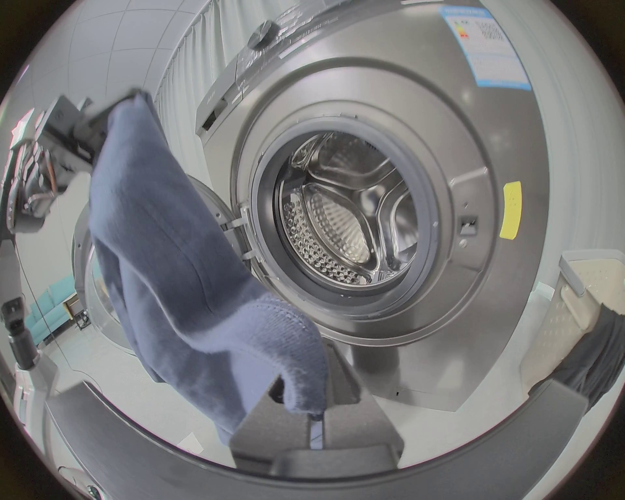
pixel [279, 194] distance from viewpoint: 36.4 cm.
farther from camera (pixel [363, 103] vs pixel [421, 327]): Pixel [421, 327].
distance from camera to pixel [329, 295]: 34.4 cm.
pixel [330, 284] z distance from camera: 37.2 cm.
